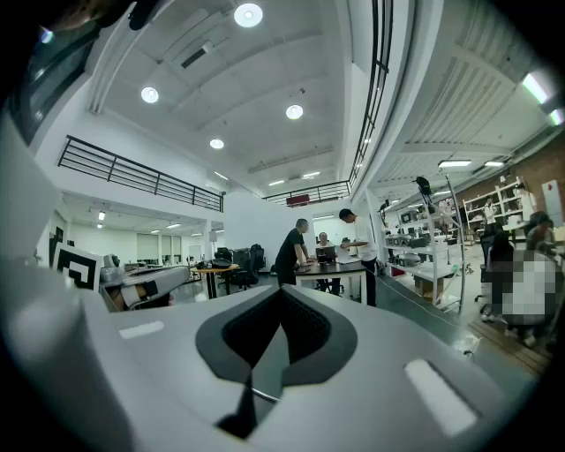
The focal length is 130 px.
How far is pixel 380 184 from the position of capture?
338.5 cm

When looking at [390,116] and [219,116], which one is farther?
[219,116]

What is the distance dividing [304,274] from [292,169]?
758.1 cm

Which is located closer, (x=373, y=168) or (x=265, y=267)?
(x=373, y=168)

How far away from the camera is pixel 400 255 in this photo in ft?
6.661

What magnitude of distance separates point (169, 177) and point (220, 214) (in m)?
2.516

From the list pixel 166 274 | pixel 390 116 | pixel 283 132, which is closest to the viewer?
pixel 166 274

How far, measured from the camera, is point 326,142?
18.793 feet

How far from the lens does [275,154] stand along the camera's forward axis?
638.3 centimetres

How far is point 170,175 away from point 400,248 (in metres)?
6.845

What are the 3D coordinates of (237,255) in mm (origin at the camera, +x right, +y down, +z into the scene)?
(-1552, 1146, 4370)

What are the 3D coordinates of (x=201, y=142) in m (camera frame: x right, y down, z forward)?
(-3.482, -3.407, 4.688)

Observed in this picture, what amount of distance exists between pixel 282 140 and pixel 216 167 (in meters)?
3.404

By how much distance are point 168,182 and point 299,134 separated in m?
5.432

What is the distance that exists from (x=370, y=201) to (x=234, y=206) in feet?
16.239

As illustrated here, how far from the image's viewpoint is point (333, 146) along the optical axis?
595.1cm

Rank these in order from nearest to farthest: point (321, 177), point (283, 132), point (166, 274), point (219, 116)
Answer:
point (166, 274), point (219, 116), point (283, 132), point (321, 177)

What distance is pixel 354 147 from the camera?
4816mm

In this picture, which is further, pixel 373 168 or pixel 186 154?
pixel 186 154

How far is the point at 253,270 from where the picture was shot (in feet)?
8.491

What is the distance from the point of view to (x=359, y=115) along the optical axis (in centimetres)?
327.6

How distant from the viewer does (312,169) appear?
8.011 meters

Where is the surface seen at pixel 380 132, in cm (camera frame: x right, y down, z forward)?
(155.7, -143.9, 162.6)
